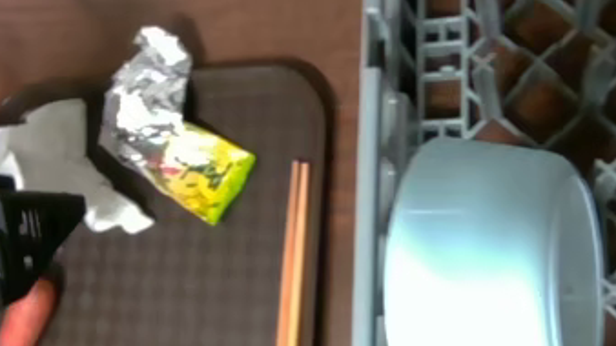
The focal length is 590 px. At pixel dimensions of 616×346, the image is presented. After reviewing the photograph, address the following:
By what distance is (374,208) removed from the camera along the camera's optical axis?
281mm

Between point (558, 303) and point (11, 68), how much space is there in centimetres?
49.3

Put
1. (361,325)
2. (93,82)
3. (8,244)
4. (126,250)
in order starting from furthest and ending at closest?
1. (93,82)
2. (126,250)
3. (8,244)
4. (361,325)

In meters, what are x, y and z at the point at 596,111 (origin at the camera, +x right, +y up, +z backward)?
(0.160, 0.034, -0.323)

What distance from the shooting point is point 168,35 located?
434mm

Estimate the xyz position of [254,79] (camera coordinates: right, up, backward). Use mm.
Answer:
(-38, 66, -424)

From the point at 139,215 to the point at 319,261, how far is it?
0.463 ft

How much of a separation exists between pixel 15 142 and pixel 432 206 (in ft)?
1.231

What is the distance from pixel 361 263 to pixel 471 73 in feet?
0.519

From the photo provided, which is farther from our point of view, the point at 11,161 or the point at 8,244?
the point at 11,161

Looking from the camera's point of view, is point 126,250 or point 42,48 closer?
point 126,250

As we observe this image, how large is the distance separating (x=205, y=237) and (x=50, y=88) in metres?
0.193

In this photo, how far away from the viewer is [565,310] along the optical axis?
18.7 cm

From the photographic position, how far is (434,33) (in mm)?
384

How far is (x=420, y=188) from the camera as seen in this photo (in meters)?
0.198

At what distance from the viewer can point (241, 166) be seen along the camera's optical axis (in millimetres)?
410

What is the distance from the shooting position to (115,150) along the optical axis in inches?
17.24

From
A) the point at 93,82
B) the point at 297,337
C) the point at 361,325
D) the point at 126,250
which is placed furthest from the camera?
the point at 93,82

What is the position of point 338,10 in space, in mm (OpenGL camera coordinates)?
(21, 114, -419)

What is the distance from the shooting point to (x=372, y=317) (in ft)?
0.884

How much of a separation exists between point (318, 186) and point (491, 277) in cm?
21.7

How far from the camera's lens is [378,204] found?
0.932 feet

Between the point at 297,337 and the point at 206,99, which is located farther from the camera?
the point at 206,99
